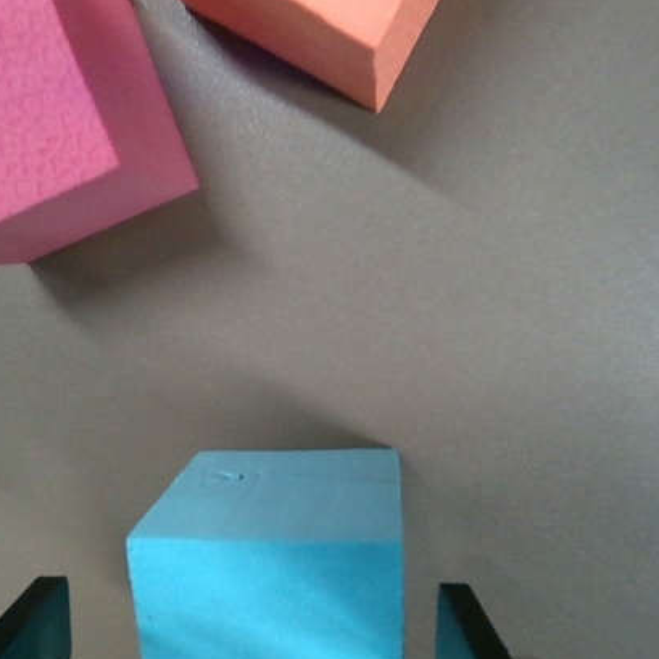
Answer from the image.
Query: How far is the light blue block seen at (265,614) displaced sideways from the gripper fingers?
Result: 4 millimeters to the right.
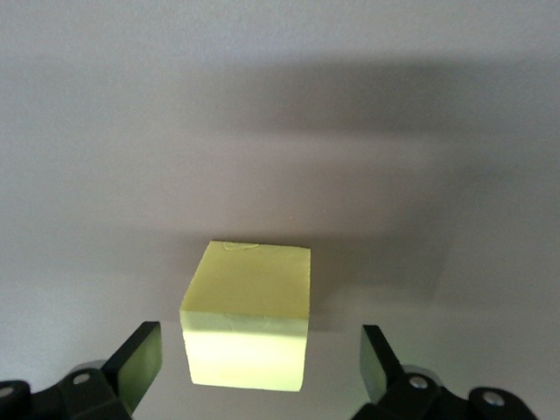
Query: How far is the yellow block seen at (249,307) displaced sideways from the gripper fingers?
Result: 5 millimeters to the left.
